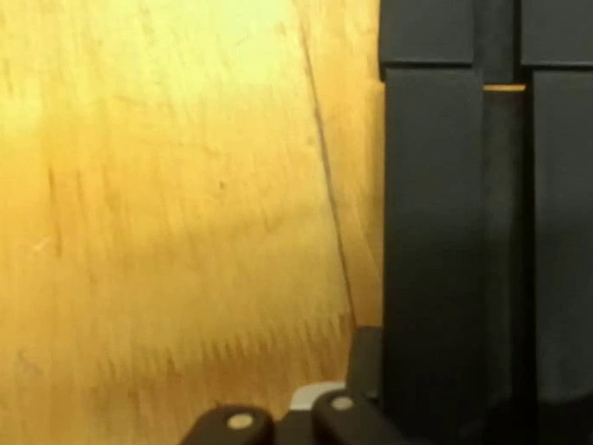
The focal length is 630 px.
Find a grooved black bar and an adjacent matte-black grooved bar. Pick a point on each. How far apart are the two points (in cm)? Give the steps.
Grooved black bar: pixel (584, 254), depth ~ 15.8 cm
Adjacent matte-black grooved bar: pixel (435, 257), depth ~ 15.8 cm
Offset across the image ~ 3.7 cm
Depth offset = 15.8 - 15.8 = 0.0 cm
Distance = sqrt(offset across the image**2 + depth offset**2) = sqrt(3.7**2 + 0.0**2) = 3.7 cm
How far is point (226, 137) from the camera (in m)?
0.18
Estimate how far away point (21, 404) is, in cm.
17.2
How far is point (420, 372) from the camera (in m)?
0.15
